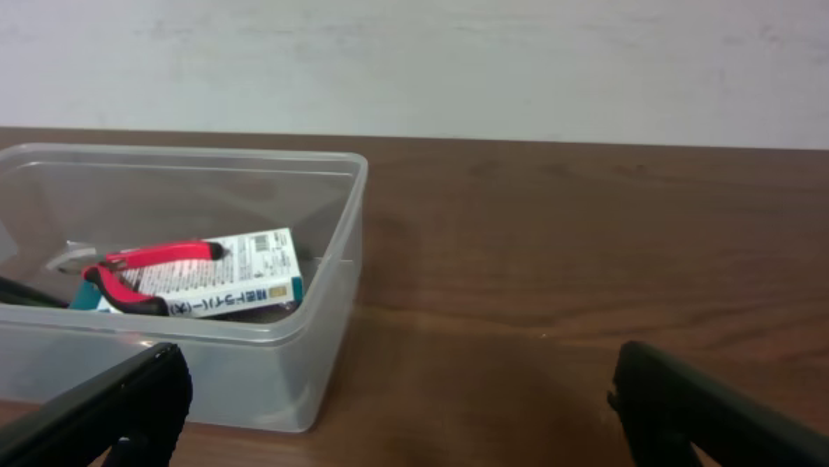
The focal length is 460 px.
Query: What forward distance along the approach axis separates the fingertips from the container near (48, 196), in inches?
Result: The forward offset of the container near (48, 196) from the gripper's fingertips along the approach axis is 11.5 in.
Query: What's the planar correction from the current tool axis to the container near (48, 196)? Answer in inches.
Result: To line the gripper up with the container near (48, 196) in its own frame, it should move 12.1 in left and 3.1 in down.
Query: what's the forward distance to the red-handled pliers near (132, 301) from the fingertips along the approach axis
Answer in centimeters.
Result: Along the tool axis, the red-handled pliers near (132, 301) sits beyond the tool tip by 16.5 cm.
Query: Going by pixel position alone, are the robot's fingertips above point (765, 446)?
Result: Yes.
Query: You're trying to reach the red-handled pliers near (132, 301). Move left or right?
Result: The red-handled pliers near (132, 301) is positioned to the gripper's left.
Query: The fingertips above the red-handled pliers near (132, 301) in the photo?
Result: No.
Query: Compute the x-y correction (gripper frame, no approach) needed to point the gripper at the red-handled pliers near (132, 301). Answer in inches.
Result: To center the red-handled pliers near (132, 301) on the tool axis, the gripper moves 6.6 in left and 3.9 in down.
